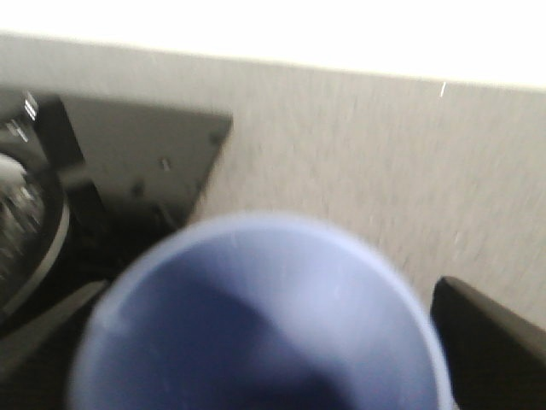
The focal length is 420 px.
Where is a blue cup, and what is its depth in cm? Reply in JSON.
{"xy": [257, 312], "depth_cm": 12.3}
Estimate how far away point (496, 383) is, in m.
0.088
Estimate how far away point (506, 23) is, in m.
0.370
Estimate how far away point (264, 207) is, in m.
0.280
